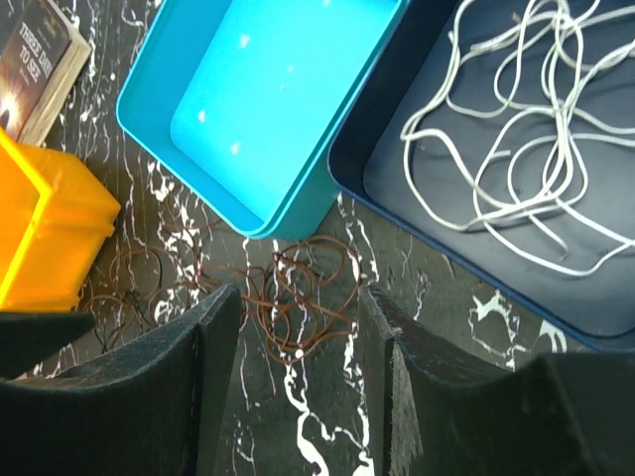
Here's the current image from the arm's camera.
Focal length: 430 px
distance, fingertips to the yellow bin at (33,227) ... 31 cm
L/R offset from the jaws to the navy tray at (614,307) ... 16 cm to the right
the navy tray at (614,307) approach depth from the jaw tips ... 3 cm
